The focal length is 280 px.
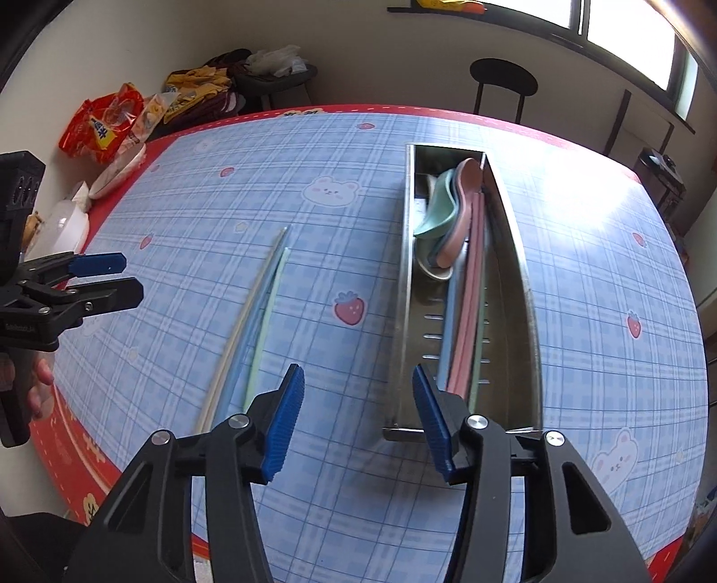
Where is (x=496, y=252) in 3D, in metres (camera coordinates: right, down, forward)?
(0.130, -0.043, 0.231)

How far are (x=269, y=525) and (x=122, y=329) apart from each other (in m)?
0.27

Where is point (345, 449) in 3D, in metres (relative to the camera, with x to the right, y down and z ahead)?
(-0.007, 0.104, 0.170)

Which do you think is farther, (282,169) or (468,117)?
(468,117)

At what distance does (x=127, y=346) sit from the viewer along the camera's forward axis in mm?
228

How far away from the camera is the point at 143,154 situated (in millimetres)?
471

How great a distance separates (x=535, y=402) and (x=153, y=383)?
31.3 cm

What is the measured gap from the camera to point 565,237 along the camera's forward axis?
235mm

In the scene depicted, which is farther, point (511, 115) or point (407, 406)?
point (511, 115)

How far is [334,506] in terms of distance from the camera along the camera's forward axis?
15.0 centimetres

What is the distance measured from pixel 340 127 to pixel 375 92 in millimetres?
838

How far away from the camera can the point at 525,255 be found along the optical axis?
0.23 metres

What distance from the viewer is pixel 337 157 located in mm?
335

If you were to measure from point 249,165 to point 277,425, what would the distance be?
0.39 m

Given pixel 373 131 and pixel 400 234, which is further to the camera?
pixel 373 131

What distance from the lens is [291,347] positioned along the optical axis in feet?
0.69

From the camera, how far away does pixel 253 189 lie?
0.32m

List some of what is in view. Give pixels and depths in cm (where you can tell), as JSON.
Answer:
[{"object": "white bowl", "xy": [67, 224]}, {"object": "long steel utensil tray", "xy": [403, 292], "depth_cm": 17.8}]
